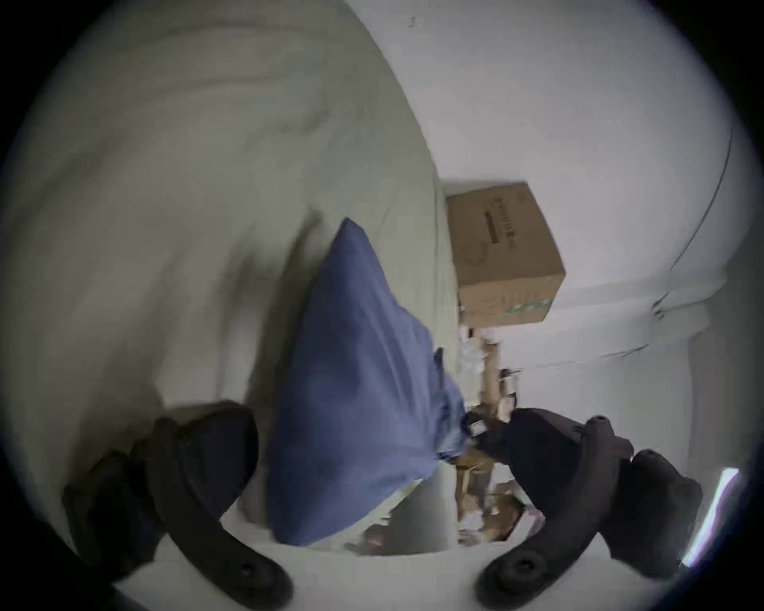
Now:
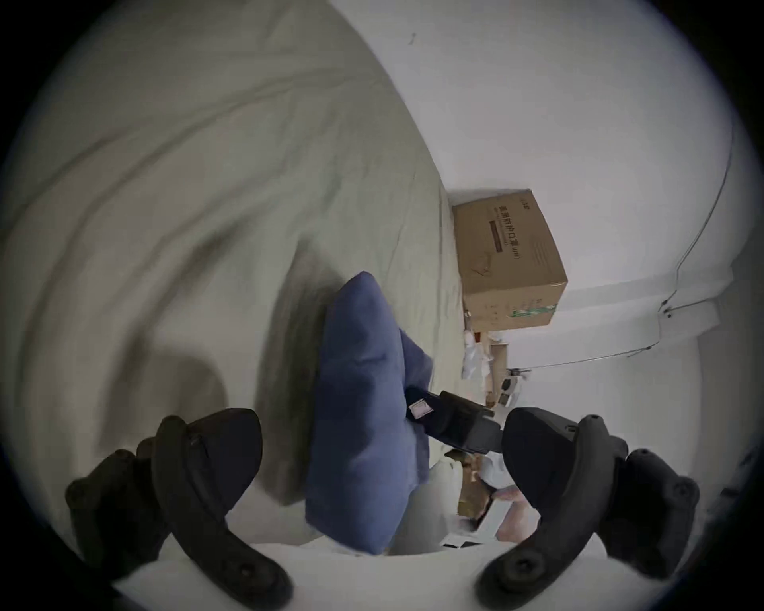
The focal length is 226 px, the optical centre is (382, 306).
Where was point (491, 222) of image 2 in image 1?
[486, 213]
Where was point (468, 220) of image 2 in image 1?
[462, 211]
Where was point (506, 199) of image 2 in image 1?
[502, 191]
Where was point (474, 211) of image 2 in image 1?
[469, 202]
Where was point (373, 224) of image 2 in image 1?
[362, 169]
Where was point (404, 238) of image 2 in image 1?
[397, 200]
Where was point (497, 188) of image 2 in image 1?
[492, 180]
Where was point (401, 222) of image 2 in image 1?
[394, 183]
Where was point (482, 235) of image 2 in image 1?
[477, 226]
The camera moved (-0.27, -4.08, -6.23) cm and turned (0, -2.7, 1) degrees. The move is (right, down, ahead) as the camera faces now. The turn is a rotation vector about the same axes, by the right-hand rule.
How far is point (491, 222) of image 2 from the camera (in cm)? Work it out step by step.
Same point in image 1: (486, 213)
Lens distortion: too large to triangulate
Depth ≈ 104.4 cm
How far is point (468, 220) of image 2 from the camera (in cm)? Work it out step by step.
Same point in image 1: (462, 211)
Lens distortion: too large to triangulate
Depth ≈ 112.0 cm
